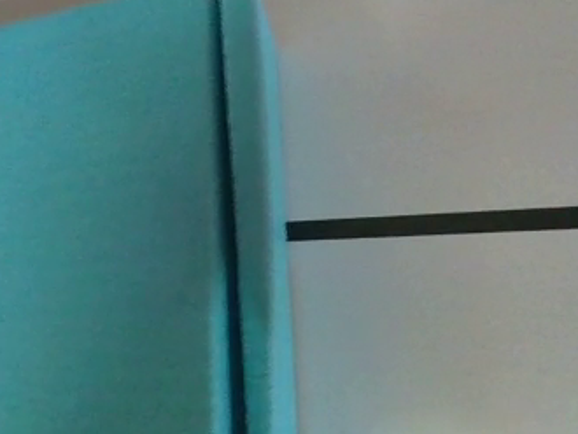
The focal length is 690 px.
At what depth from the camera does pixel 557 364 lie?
12.5 centimetres

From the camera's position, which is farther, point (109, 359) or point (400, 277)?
point (400, 277)

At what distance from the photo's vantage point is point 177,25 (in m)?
0.120

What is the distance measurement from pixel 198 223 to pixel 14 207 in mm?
36

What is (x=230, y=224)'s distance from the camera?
0.111 m

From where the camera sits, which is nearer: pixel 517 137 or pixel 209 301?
pixel 209 301

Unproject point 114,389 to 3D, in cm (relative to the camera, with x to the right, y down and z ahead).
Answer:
(-2.8, 2.8, 10.9)

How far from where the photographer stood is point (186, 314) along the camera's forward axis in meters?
0.108

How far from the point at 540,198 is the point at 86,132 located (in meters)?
0.081

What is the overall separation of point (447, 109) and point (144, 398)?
0.254 ft

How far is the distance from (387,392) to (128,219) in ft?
0.188

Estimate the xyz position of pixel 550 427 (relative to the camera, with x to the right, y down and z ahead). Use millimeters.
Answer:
(44, 36, 123)

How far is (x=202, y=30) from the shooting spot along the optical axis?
0.119 m

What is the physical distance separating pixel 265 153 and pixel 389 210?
3.2 cm

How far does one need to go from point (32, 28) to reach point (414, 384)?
9.7cm

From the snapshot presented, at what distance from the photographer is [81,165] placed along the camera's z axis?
0.388 feet

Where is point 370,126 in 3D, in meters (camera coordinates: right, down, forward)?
(0.015, -0.018, 0.139)

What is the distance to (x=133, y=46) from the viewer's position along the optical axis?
4.78 inches

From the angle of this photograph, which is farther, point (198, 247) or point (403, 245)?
point (403, 245)

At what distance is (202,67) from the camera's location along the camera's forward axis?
11.8 cm

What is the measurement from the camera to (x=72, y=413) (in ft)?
0.360
